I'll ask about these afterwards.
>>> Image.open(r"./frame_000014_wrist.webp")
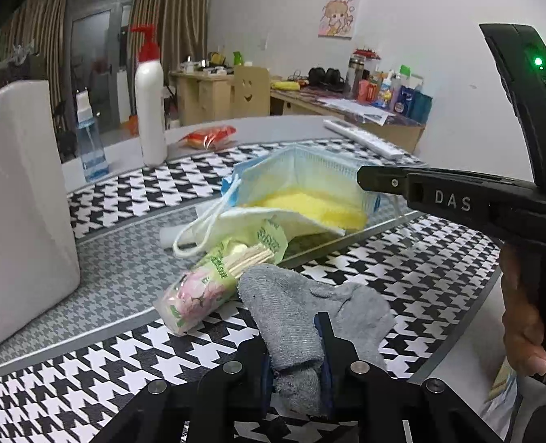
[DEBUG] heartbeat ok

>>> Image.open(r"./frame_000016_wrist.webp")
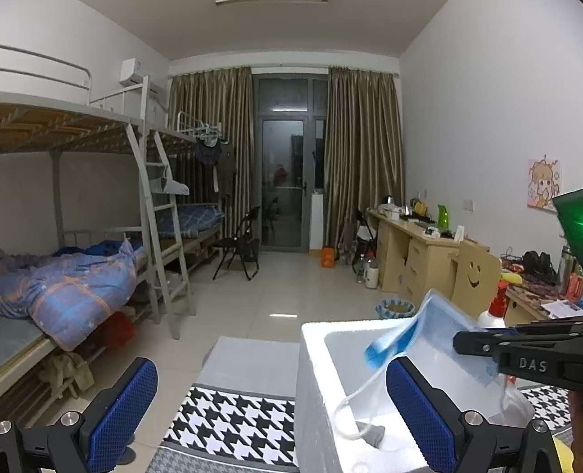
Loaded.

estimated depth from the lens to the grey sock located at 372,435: 23.2 cm
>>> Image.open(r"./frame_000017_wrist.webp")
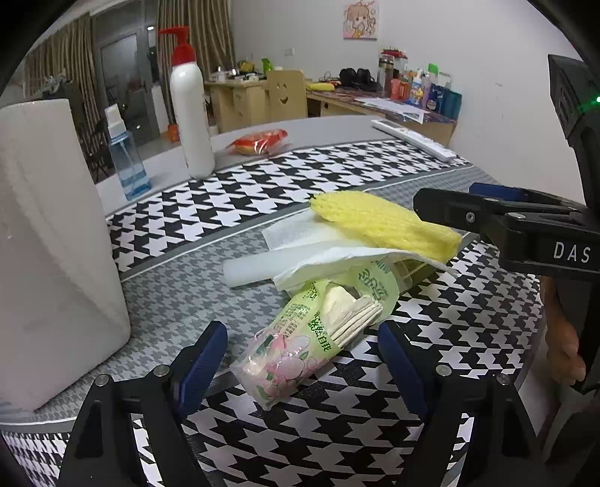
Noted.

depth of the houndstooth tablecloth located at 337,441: 9.0 cm
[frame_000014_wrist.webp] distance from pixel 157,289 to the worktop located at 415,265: 21.7 cm
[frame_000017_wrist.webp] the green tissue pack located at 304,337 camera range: 9.4 cm
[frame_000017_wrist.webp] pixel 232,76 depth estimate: 189.9 cm
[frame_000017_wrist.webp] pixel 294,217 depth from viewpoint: 18.8 cm
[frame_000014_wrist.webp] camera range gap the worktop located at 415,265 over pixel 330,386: 13.5 cm
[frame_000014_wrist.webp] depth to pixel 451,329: 14.5 cm
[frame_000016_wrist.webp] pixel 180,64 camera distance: 343.5 cm
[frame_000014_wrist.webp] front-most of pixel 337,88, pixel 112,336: pixel 112,336
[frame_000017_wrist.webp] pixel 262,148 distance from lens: 27.6 cm
